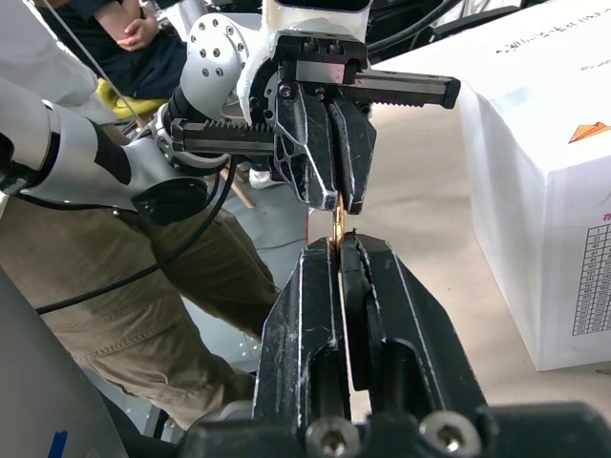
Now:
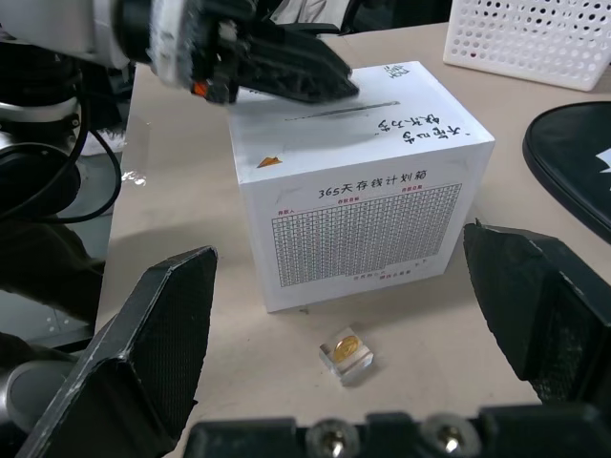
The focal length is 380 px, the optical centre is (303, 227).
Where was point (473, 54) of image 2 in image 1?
out of view
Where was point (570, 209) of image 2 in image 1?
out of view
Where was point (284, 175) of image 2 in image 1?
out of view
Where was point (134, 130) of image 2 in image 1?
hidden
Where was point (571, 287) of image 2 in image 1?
on the gripper
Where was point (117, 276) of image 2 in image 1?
hidden
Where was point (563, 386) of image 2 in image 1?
on the gripper
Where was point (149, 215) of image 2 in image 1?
hidden
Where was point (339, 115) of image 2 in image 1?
out of view
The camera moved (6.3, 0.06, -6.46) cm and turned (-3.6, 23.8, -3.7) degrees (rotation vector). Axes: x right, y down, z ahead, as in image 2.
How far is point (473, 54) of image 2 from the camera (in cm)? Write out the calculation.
In image 1: out of view, so can't triangulate
Estimated depth ~ 57.0 cm
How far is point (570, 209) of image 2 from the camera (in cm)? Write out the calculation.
In image 1: out of view, so can't triangulate
Estimated depth ~ 36.6 cm
